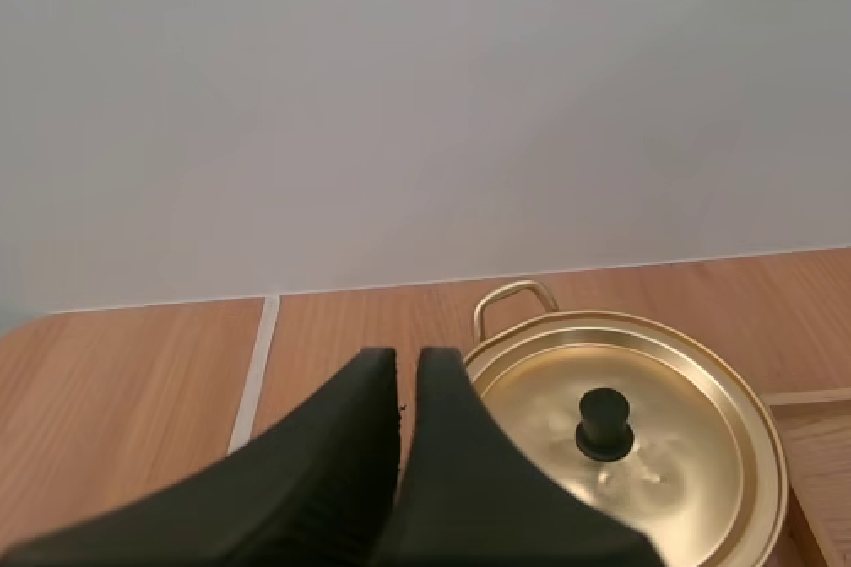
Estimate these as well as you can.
Prompt: What depth does the camera see the black knob at in cm?
Response: Estimated at 29.7 centimeters.

Prompt: how wide the black knob is in cm?
Response: Around 2.1 centimeters, I'd say.

Prompt: How long is the black knob, as best you can tell in cm?
Response: It comes to about 3.3 centimeters.

